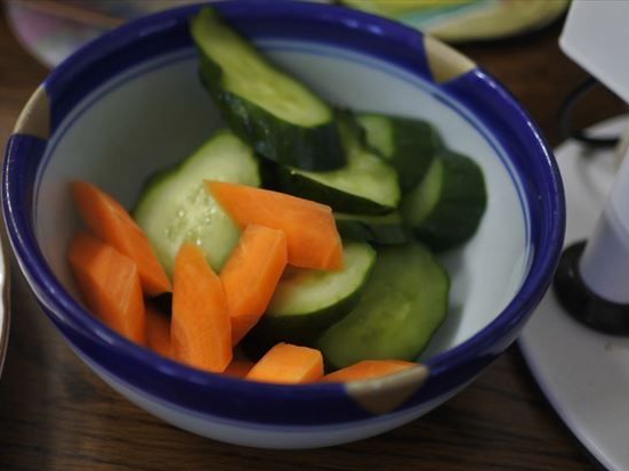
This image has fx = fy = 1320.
distance camera to the orange carrot piece @ (288, 219): 314 millimetres
the sliced cucumber with green skin @ (264, 99) distance from viewpoint: 338 millimetres
range to pixel (142, 378): 273 millimetres
depth reading for pixel (332, 189): 324 millimetres
greater camera distance (pixel (606, 269), pixel (380, 399)): pixel (606, 269)
